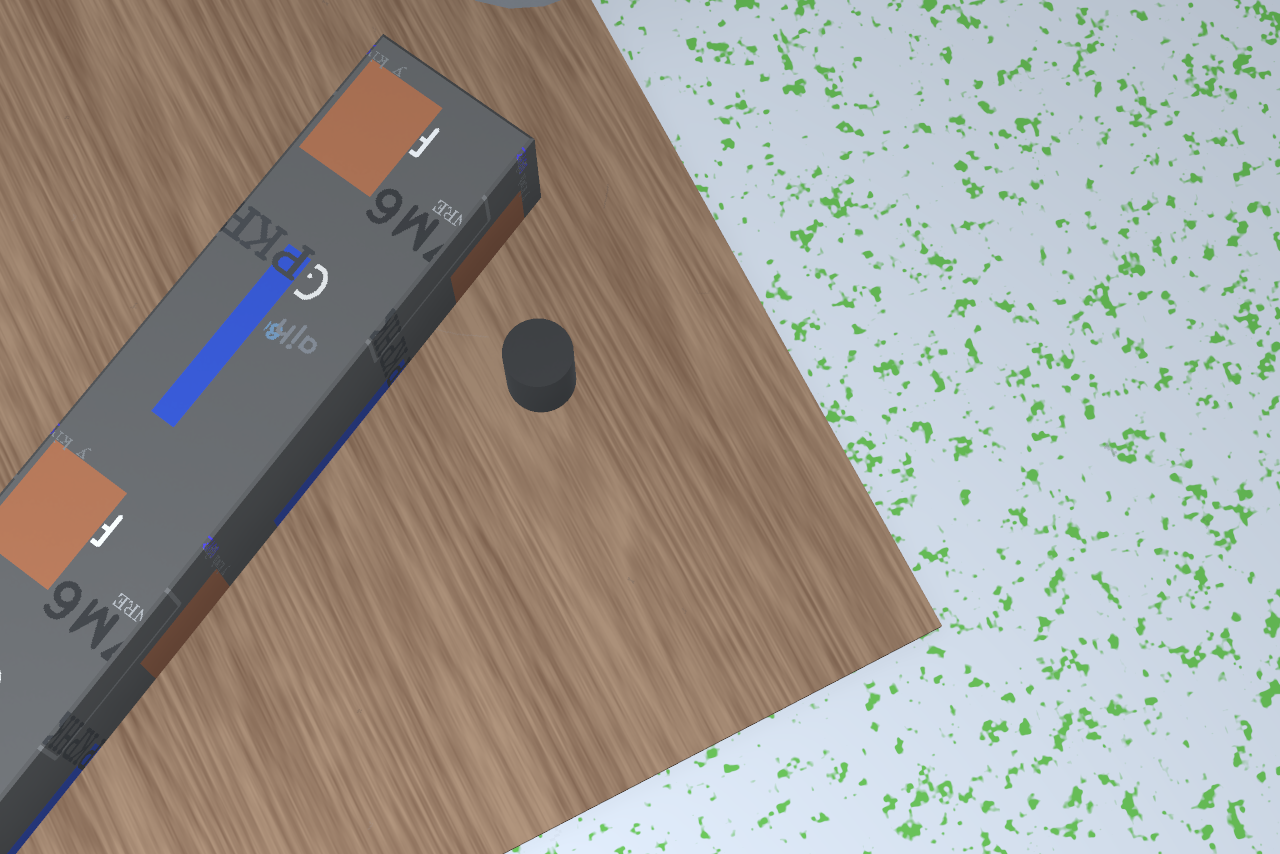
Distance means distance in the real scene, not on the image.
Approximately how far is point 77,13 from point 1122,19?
26.1cm

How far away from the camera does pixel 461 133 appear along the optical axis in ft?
1.933

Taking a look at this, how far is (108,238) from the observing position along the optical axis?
0.624 meters

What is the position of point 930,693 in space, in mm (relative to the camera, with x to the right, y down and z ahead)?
(67, 62, 594)

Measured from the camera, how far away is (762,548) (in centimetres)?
60.2

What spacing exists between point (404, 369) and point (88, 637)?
104 mm

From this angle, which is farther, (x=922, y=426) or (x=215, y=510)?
(x=922, y=426)

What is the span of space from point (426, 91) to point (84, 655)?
0.150m

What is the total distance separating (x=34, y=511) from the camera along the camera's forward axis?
56.5 centimetres

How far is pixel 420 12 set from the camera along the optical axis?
64.0 centimetres

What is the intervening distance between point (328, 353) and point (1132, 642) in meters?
0.198

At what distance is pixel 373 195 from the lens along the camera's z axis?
1.919ft

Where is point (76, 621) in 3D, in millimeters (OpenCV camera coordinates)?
(-123, 42, 558)

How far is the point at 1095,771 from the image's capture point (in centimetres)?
58.9

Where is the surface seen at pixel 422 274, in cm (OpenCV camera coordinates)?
(-4.9, -3.5, 58.0)

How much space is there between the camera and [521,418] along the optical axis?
2.005ft

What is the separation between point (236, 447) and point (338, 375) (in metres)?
0.028

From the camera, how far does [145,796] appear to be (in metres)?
0.587

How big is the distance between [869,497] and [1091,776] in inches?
3.24

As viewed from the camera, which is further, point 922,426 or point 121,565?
point 922,426
